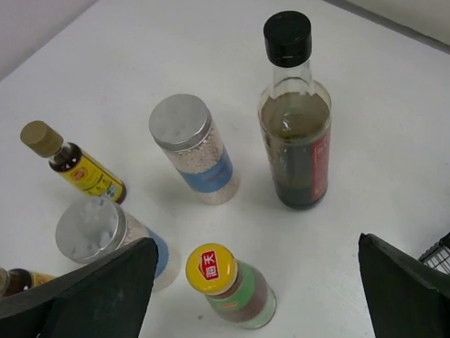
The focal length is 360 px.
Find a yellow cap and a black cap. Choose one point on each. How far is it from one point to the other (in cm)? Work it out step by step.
Yellow cap: at (211, 267), depth: about 23.3 cm
Black cap: at (287, 29), depth: about 23.1 cm
Offset across the image: about 16.0 cm
Depth offset = 23.3 - 23.1 = 0.2 cm
Total distance = sqrt(offset across the image^2 + depth offset^2) = sqrt(16.0^2 + 0.2^2) = 16.0 cm
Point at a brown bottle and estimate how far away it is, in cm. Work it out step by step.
Location: (69, 161)
Edge pixels: (63, 176), (83, 151)
Size in the image = sqrt((83 - 63)^2 + (176 - 151)^2) = 32 px
Actual size: about 3.4 cm
Depth = focal length * actual size / size in the image = 360 * 3.4 / 32 = 38.2 cm
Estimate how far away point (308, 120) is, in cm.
28.9
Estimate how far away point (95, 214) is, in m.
0.304
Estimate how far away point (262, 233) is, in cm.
43.5
